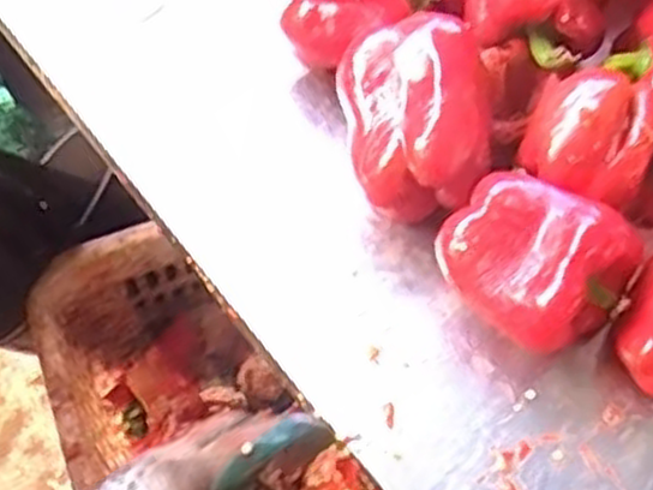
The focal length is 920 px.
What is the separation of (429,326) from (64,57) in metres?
0.313

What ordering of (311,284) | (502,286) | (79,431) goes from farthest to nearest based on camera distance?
(79,431), (311,284), (502,286)

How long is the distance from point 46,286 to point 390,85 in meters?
0.291

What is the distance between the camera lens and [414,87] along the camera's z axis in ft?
1.667

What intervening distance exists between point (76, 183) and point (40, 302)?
93 mm

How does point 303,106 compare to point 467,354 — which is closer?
point 467,354

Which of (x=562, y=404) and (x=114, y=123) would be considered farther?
(x=114, y=123)

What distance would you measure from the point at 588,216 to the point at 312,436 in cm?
18.2

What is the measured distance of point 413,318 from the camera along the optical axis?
0.528 meters

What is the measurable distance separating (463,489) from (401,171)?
6.94 inches

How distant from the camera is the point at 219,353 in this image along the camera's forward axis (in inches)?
30.05

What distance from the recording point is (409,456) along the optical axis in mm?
487

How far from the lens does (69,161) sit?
70.9 centimetres

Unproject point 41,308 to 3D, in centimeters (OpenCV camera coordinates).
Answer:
(-19.6, 4.4, 64.0)

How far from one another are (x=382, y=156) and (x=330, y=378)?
0.128 m

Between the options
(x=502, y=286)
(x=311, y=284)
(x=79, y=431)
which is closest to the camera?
(x=502, y=286)

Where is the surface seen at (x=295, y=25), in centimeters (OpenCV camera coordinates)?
(-1.9, -13.6, 58.4)

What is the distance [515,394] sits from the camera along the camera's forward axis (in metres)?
0.504

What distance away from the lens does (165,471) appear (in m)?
0.404

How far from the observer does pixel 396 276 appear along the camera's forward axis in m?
0.543

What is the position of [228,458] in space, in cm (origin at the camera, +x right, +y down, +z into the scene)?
(-4.5, 9.7, 41.6)

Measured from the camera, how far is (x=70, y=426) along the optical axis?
1.980 feet

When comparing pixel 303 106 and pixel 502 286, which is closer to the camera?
pixel 502 286
